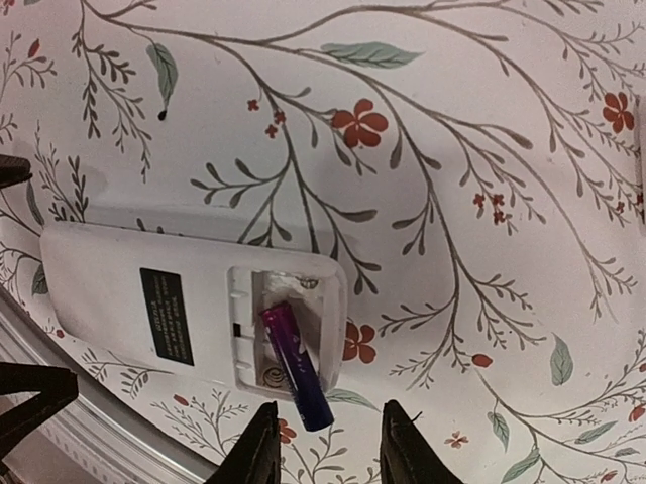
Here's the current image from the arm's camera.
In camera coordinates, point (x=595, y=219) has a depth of 0.09 m.
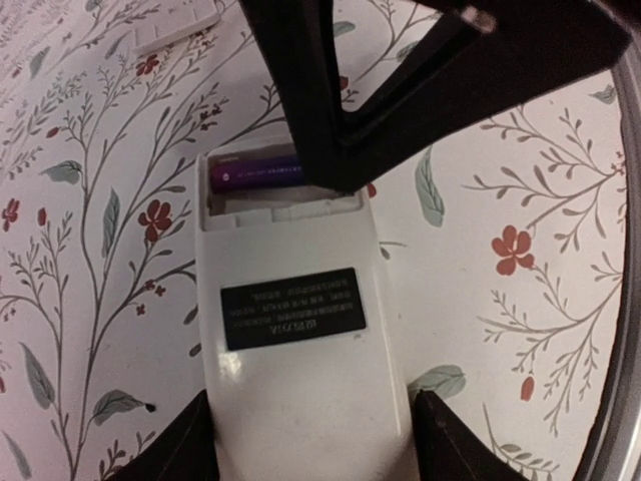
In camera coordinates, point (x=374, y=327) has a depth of 0.09 m.
